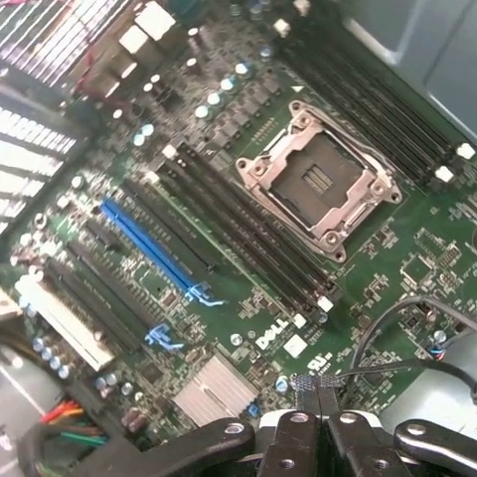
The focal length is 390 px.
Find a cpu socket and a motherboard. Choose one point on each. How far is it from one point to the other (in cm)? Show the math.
Cpu socket: pixel (320, 179), depth ≈ 27.4 cm
Motherboard: pixel (273, 191), depth ≈ 27.5 cm
Offset in the image plane ≈ 3.4 cm
Depth offset = 27.5 - 27.4 = 0.1 cm
Straight-line distance = √(offset in the image plane² + depth offset²) = √(3.4² + 0.1²) = 3.4 cm
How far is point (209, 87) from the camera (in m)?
0.283
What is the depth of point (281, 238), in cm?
27.1
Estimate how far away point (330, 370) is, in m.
0.272
